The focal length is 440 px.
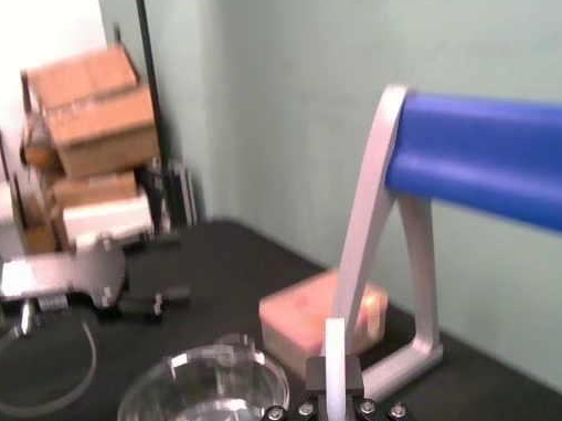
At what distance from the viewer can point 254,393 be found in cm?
28.8

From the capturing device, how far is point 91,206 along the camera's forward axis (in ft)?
5.545

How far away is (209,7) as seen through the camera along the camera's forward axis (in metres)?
1.327

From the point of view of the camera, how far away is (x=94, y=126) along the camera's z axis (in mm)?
1664

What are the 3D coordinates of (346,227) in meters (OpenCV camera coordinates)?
(0.155, 0.039, 1.024)

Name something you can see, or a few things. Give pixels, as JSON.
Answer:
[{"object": "rod", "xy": [333, 368]}]

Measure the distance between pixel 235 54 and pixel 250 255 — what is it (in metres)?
0.774

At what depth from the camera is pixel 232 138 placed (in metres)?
1.408

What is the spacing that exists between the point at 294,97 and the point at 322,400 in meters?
0.987

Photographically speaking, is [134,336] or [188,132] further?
[188,132]

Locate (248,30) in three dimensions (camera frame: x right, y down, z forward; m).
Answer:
(-0.085, -0.483, 1.174)

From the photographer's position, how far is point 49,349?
0.498 metres

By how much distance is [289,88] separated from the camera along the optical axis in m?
1.082

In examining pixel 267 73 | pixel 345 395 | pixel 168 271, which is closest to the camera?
pixel 345 395

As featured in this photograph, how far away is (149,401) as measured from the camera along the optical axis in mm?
267

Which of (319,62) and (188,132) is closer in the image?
(319,62)

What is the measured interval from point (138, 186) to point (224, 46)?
0.792 meters

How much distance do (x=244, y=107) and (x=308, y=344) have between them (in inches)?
39.33
